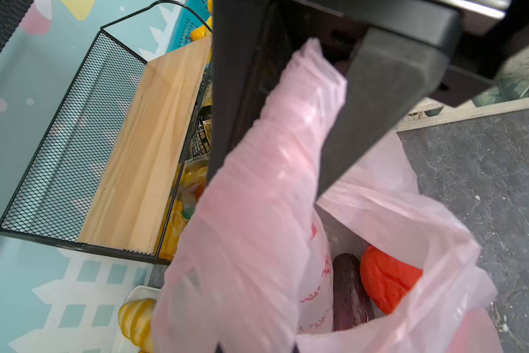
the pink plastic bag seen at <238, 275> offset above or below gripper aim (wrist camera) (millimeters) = up 26
